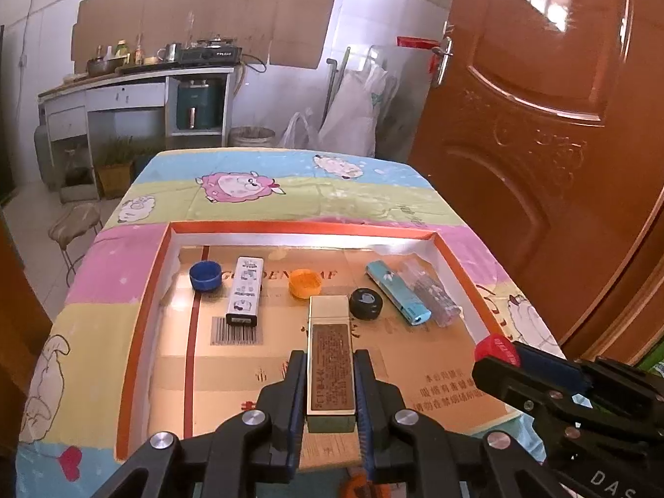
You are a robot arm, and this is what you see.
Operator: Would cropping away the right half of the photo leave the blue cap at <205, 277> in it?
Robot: yes
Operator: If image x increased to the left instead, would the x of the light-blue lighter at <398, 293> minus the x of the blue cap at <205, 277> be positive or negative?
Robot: negative
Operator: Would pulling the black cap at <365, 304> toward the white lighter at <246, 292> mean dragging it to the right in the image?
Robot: no
